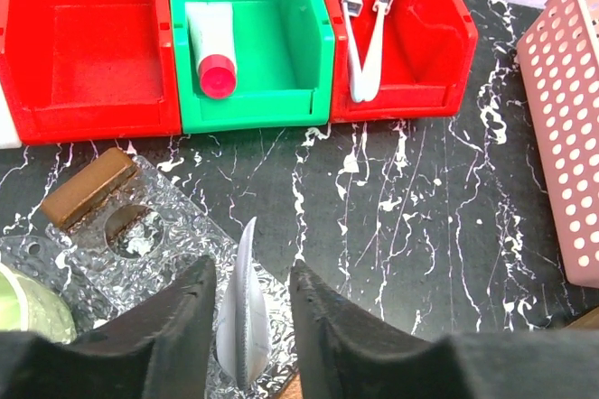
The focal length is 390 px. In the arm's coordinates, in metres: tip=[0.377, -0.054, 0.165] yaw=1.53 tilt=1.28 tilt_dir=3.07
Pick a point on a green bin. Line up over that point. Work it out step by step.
Green bin: at (282, 27)
Spot straight below the gripper: (232, 324)
Offset right in the picture ~ 0.040 m
Offset up in the picture ~ 0.286 m
Picture right, in the arm's axes = (cos(yaw), sin(yaw)) = (cos(1.53), sin(1.53)) = (0.041, 0.999)
Picture up, in the arm's axes = (-sin(yaw), cos(yaw)) = (-0.999, 0.041)
Move = offset right * picture right + offset up * picture up = 0.040 * (0.041, 0.999) + 0.286 * (-0.999, 0.041) = (-0.284, 0.052) m
New position = tip + move = (0.377, -0.054) + (-0.284, 0.052) = (0.093, -0.002) m
Distance to move = sqrt((-0.284)**2 + 0.052**2) = 0.289 m
Lined up already (within 0.02 m)? 0.289 >= 0.02, so no
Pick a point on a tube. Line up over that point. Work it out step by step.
Tube: at (212, 50)
Spot straight below the gripper: (232, 324)
Offset right in the picture ~ -0.024 m
Offset up in the picture ~ 0.190 m
Picture right, in the arm's axes = (cos(yaw), sin(yaw)) = (cos(1.53), sin(1.53)) = (0.041, 0.999)
Picture up, in the arm's axes = (-sin(yaw), cos(yaw)) = (-0.999, 0.041)
Move = offset right * picture right + offset up * picture up = -0.024 * (0.041, 0.999) + 0.190 * (-0.999, 0.041) = (-0.191, -0.016) m
New position = tip + move = (0.377, -0.054) + (-0.191, -0.016) = (0.186, -0.070) m
Distance to move = sqrt((-0.191)**2 + (-0.016)**2) = 0.192 m
Lined up already (within 0.02 m)? 0.192 >= 0.02, so no
